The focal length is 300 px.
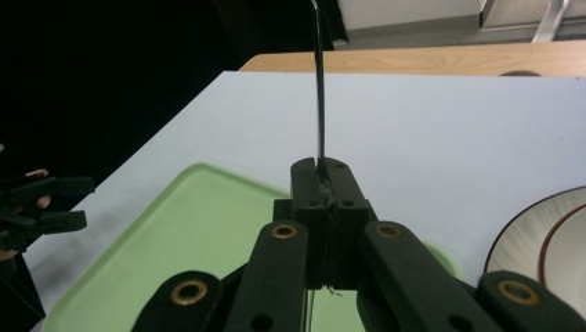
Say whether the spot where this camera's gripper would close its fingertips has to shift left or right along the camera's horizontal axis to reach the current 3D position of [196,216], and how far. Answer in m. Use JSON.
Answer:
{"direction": "left", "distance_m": 0.130}

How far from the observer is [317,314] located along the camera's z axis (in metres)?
0.24

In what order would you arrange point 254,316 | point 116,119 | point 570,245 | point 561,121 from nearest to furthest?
1. point 254,316
2. point 570,245
3. point 561,121
4. point 116,119

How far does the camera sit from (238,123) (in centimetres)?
49.7

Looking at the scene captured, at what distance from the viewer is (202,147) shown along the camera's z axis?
49.3 centimetres

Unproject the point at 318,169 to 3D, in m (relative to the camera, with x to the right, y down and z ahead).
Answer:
(0.010, 0.002, 0.120)

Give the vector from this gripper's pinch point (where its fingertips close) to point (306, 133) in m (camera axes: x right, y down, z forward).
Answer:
(0.010, -0.050, 0.297)

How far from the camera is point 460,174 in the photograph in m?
0.28

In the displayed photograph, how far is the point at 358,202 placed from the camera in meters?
0.08

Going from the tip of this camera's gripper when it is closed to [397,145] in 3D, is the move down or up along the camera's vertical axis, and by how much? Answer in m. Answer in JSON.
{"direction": "up", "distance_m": 0.028}

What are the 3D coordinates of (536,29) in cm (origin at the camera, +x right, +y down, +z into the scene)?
(106.3, -59.1, 129.7)

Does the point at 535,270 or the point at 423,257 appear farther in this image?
the point at 535,270

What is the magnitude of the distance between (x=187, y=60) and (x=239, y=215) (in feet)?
3.57

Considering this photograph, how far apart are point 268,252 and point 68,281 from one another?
0.47m

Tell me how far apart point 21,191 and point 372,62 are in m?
0.52

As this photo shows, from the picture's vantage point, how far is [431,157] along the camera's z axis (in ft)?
0.99

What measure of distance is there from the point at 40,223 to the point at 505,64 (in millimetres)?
577

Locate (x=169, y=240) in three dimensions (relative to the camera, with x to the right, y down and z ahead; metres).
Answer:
(-0.154, 0.093, 0.374)

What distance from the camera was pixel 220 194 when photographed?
391mm

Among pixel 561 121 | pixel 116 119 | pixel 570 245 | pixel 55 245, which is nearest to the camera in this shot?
pixel 570 245

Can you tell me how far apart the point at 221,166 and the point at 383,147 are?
21.6 cm

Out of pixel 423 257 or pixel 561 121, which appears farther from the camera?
pixel 561 121

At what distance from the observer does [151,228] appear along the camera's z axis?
40.1cm

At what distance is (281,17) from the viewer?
4.734 ft

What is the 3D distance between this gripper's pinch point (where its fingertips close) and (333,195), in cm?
2.6

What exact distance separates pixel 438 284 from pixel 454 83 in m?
0.37
